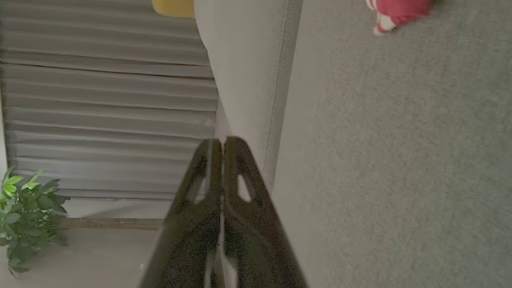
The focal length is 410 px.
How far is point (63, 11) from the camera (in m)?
3.538
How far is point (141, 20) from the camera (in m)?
3.621
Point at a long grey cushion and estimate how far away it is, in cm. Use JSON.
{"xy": [509, 191], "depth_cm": 13.5}
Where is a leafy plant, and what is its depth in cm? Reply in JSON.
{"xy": [22, 208], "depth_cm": 327.2}
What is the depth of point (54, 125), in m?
3.922
